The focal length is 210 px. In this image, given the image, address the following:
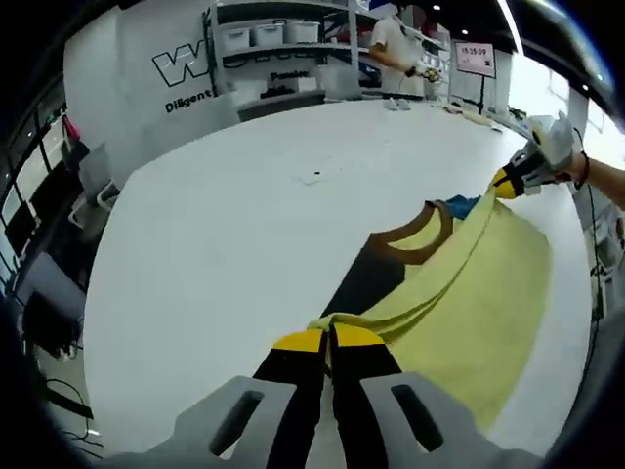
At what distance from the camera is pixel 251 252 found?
22.9cm

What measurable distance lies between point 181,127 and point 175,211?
622 millimetres

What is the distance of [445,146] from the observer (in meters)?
0.455

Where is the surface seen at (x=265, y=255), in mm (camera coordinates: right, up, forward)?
(-58, -23, 225)

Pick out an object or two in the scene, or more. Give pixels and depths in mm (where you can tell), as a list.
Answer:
- person (395, 44)
- yellow T-shirt (488, 293): 150 mm
- blue sleeve (458, 204): 262 mm
- black sleeve (362, 282): 189 mm
- white table (215, 226): 266 mm
- brown collar (415, 233): 230 mm

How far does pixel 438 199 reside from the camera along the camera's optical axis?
27.2cm

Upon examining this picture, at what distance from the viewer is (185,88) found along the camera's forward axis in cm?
146.1

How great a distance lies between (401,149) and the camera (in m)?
0.417

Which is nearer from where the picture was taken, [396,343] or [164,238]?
[396,343]

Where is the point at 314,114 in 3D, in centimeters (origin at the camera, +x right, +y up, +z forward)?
(-0.9, 45.3, 69.2)

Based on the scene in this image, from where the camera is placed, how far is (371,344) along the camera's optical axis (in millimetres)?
84

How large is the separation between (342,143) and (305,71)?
2598 mm

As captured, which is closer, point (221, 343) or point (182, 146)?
point (221, 343)

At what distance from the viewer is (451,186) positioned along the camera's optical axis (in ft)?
1.014

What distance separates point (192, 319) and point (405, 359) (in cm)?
19.6

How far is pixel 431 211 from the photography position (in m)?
0.255

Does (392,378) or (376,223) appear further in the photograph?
(376,223)

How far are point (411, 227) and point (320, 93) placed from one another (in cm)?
220.3
